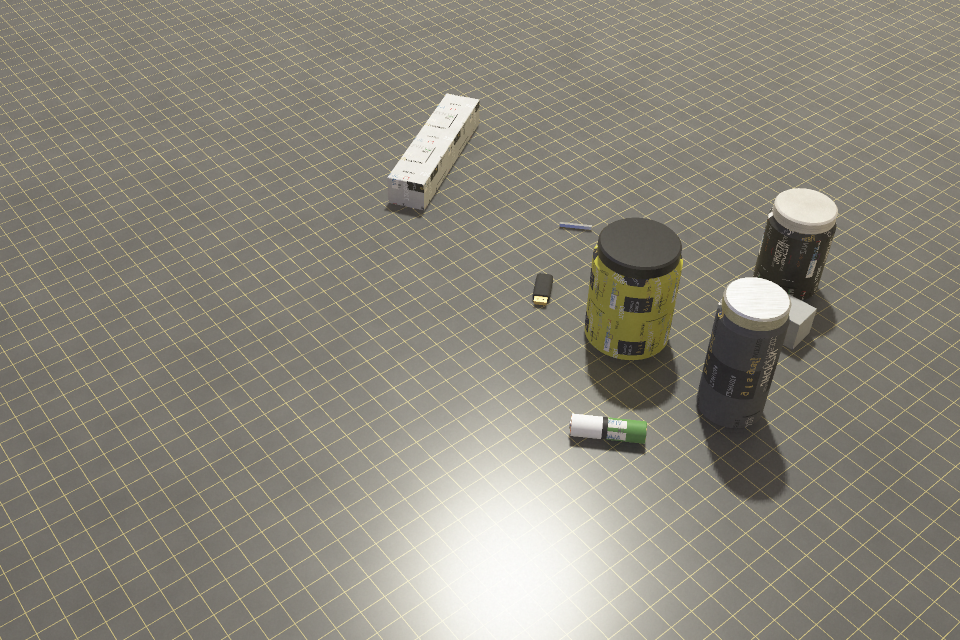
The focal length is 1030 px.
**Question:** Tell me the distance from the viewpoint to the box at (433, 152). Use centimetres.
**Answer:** 125.5 cm

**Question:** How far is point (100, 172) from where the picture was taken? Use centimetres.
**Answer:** 127.8 cm

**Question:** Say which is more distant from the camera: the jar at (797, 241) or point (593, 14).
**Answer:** Point (593, 14)

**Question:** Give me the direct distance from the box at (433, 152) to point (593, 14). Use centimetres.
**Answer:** 50.9 cm

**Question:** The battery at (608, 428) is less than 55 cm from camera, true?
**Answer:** No

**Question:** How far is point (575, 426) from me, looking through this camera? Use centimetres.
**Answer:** 95.9 cm

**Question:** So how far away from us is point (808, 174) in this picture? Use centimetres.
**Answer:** 130.0 cm

